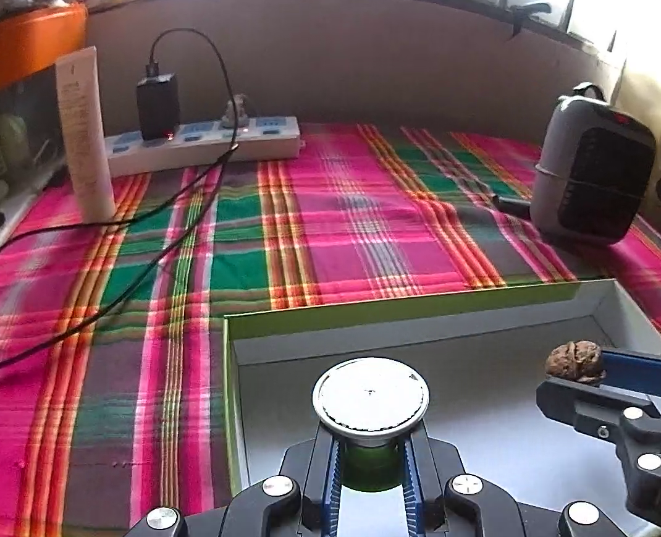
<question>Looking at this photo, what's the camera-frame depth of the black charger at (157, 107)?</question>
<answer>347 mm</answer>
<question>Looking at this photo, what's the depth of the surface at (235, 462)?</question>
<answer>117 mm</answer>
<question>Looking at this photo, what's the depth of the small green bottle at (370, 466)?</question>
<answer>99 mm</answer>
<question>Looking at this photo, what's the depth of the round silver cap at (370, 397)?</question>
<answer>106 mm</answer>
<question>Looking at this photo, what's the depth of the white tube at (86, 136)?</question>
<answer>240 mm</answer>
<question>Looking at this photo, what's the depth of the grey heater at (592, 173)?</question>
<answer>256 mm</answer>
